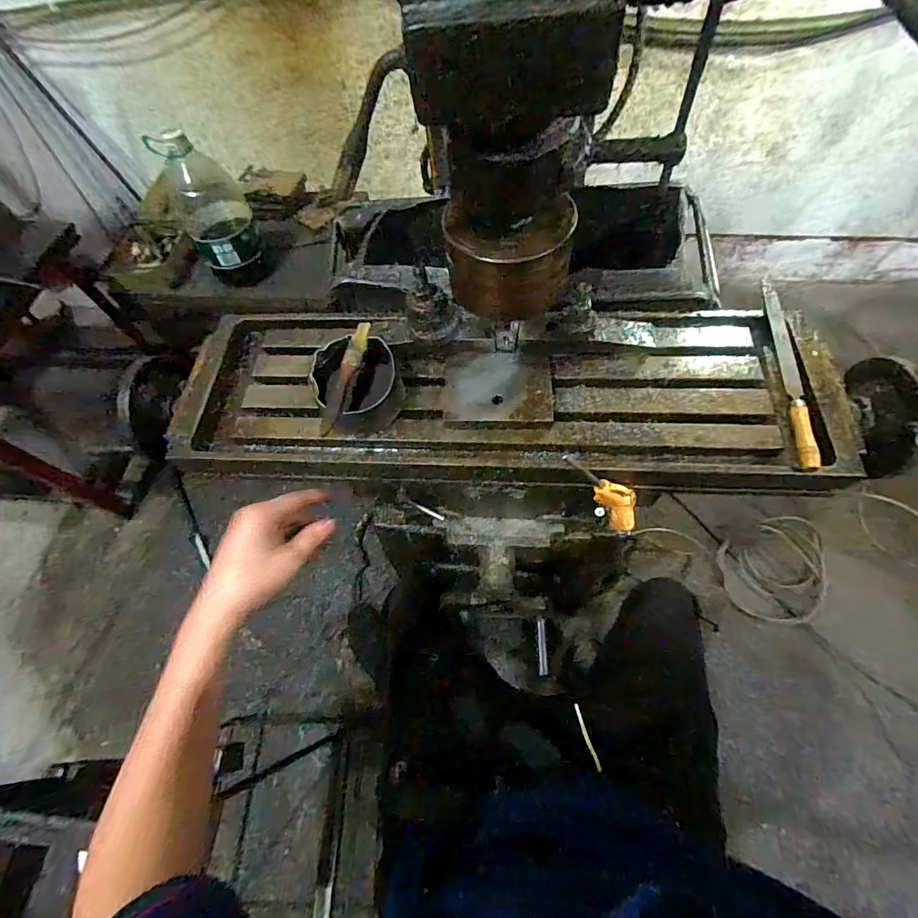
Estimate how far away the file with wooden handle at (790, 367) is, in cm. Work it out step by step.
Opposite edges: (771, 286), (811, 471)
Physical span ≈ 22.5 cm
Span in pixels = sqrt((811 - 771)^2 + (471 - 286)^2) = 189 px
Focal length ≈ 450 px
Distance from the camera = focal length * physical span / span in pixels = 450 * 22.5 / 189 = 53.6 cm
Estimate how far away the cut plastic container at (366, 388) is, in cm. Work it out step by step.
Opposite edges: (349, 335), (349, 434)
Physical span ≈ 11.9 cm
Span in pixels = 434 - 335 = 99 px
Distance from the camera = focal length * physical span / span in pixels = 450 * 11.9 / 99 = 54.1 cm
